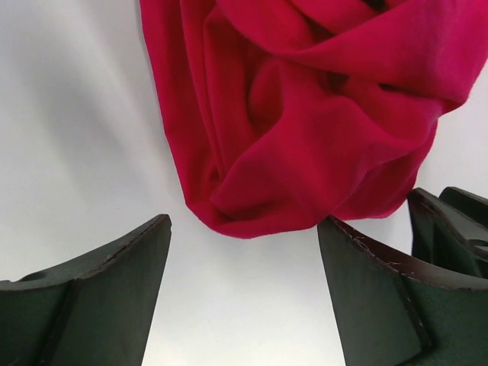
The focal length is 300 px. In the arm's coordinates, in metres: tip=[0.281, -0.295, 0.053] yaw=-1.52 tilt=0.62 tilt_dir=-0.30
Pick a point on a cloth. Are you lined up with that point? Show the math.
Cloth: pixel (302, 106)
Going straight down, the gripper lands at: (242, 220)
Offset right in the picture ≈ 0.022 m
Offset up in the picture ≈ 0.056 m
Picture right, in the arm's axes = (cos(yaw), sin(yaw)) = (cos(-1.52), sin(-1.52)) = (0.051, -0.999)
Picture up, in the arm's axes = (-sin(yaw), cos(yaw)) = (0.999, 0.051)
Move = offset right × picture right + offset up × picture up = 0.022 × (0.051, -0.999) + 0.056 × (0.999, 0.051) = (0.057, -0.019) m
Target = tip + move = (0.281, -0.295) + (0.057, -0.019) = (0.338, -0.314) m
Length of the move = √(0.057² + (-0.019)²) = 0.060 m
Lined up (within 0.02 m)? 0.060 ≥ 0.02, so no
